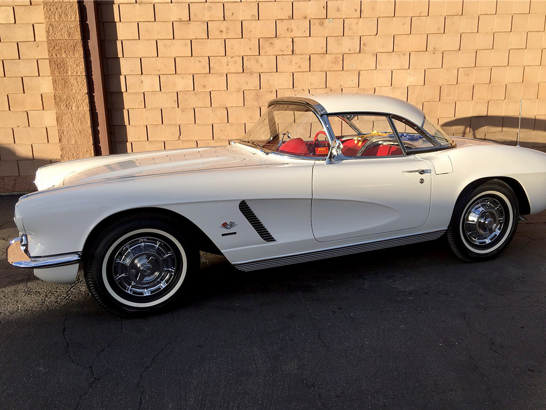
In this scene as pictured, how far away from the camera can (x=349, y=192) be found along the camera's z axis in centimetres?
373

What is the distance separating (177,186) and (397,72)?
4.83m

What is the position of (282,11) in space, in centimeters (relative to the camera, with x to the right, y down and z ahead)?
(13, -275, 685)

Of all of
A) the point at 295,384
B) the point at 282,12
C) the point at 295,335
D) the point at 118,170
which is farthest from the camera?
the point at 282,12

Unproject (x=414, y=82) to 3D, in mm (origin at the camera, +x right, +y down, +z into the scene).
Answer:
(2111, -1826, 7131)

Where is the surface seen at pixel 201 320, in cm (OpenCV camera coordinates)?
(-50, 81, 338)

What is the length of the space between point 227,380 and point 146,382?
0.45m

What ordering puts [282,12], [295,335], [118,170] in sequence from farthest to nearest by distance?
[282,12] → [118,170] → [295,335]

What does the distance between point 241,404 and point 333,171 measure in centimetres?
190

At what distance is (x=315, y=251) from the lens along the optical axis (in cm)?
375

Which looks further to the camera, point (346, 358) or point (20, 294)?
point (20, 294)

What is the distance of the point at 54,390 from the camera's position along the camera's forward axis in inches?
104

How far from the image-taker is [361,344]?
3.02m

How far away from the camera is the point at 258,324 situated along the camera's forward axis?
3320 millimetres

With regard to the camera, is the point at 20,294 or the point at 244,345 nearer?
the point at 244,345

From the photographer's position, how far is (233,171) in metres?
3.59

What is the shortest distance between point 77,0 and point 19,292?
4520mm

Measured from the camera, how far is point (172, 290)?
350 cm

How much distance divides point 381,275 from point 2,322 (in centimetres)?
293

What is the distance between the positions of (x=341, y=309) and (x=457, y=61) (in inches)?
202

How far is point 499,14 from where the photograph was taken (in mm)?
6966

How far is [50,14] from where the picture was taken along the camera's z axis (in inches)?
264

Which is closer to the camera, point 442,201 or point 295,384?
point 295,384
